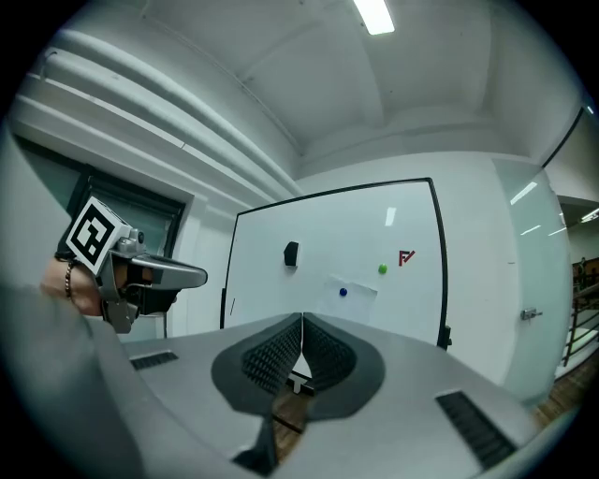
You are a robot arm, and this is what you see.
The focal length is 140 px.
Estimate the real-world distance between the spot at pixel (214,138) and the spot at pixel (266,266). Measure in millimetres. Reply in plain English.
958mm or so.
What distance is the spot at pixel (222,277) from the camera at? Measure in millimetres. Reply in plain English.
About 1030mm from the camera.
How far is the spot at pixel (295,120) from me, looking through this camera? Measure in millimetres. Reply in plain English.
Roughly 1699mm from the viewpoint.
Give me the depth of the spot at pixel (266,266). Measure in millimetres. Reply in plain English.
It's roughly 753mm from the lens.
